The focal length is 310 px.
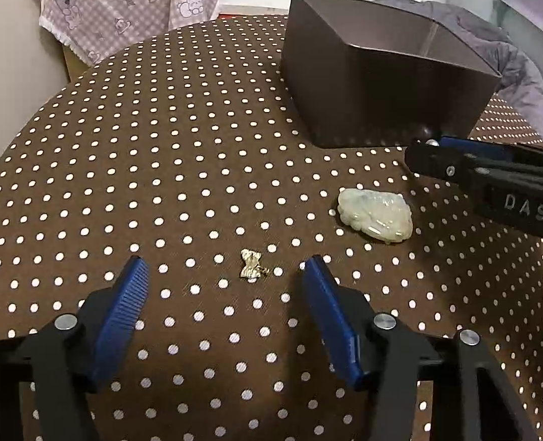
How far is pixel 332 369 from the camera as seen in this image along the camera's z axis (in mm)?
111

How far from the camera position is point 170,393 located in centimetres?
9.5

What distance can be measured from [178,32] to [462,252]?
284 mm

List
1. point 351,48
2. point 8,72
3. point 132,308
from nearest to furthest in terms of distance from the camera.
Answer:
point 132,308 → point 351,48 → point 8,72

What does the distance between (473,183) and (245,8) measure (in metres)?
1.333

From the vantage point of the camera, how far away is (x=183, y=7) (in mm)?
649

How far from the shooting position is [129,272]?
9.5 cm

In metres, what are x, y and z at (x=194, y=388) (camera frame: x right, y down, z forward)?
(-0.025, 0.061, 0.098)

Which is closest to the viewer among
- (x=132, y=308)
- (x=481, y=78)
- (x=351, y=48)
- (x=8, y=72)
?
(x=132, y=308)

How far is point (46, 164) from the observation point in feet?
0.444

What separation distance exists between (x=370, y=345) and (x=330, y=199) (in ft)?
0.308

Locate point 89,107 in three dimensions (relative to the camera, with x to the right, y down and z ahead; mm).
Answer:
(-116, -72, 166)

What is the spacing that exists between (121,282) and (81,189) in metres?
0.072

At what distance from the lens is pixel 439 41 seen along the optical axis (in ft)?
0.677

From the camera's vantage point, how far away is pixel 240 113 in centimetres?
18.3

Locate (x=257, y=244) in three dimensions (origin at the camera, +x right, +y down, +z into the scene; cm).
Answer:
(-0.6, 1.1, 13.6)

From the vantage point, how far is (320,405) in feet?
0.334

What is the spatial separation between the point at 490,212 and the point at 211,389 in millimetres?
128

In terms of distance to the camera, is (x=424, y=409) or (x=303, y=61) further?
(x=303, y=61)

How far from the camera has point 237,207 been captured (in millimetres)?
146

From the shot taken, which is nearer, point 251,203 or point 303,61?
point 251,203

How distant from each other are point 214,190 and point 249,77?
10.9 centimetres

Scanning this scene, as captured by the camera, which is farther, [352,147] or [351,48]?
[352,147]
